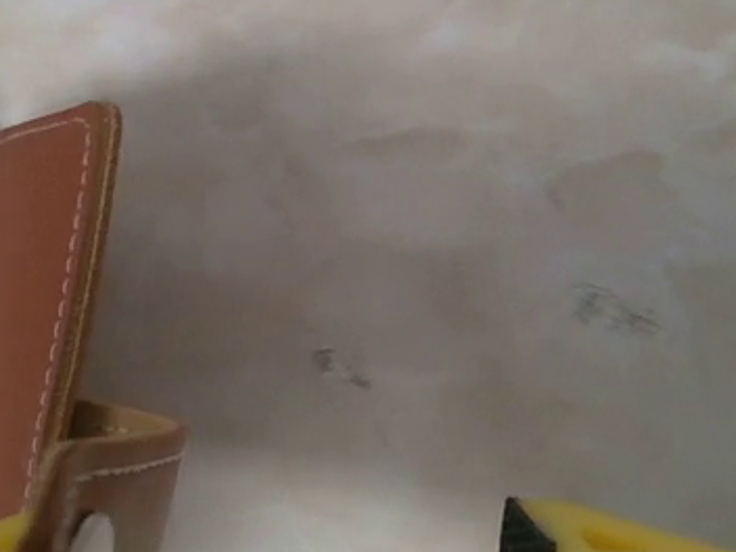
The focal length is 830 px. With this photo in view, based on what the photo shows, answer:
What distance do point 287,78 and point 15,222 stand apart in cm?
6.2

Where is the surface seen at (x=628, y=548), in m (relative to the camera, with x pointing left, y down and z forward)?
(-0.024, 0.025, 0.080)

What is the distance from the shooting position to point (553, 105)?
0.528 ft

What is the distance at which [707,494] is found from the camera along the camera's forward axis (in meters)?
0.155

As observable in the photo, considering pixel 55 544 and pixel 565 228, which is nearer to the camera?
pixel 55 544

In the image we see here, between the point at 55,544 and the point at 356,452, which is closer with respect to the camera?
the point at 55,544

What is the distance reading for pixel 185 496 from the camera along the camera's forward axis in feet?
0.535

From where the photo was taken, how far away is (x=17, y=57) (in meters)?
0.172

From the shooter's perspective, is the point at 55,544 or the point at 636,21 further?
the point at 636,21

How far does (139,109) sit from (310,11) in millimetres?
41

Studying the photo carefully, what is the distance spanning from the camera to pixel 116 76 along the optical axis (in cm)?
16.9

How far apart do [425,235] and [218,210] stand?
0.042 m

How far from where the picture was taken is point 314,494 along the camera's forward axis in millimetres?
161

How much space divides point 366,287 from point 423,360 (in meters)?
0.018

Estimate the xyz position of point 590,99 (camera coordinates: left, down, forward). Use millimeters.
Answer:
(-43, -34, 160)

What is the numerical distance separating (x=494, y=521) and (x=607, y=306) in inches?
1.78

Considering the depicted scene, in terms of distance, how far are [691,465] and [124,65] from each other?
0.446 ft

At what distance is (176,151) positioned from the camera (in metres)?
0.167

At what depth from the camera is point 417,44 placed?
0.164m

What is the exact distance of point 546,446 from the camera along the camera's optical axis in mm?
158

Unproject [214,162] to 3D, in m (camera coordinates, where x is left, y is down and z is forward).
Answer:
(0.032, -0.023, 0.166)
